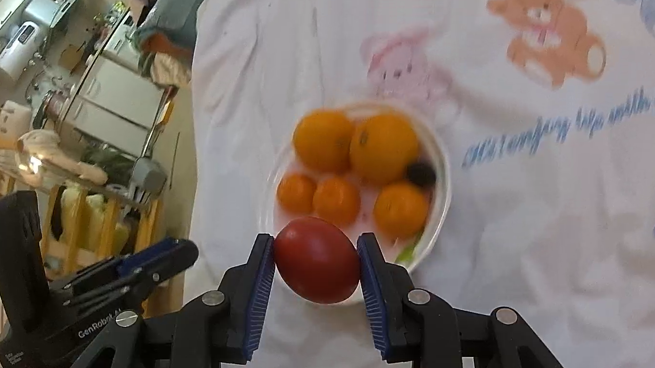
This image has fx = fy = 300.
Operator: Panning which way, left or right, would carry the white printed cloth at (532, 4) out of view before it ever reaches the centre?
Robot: left
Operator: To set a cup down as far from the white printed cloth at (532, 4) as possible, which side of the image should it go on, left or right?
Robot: left
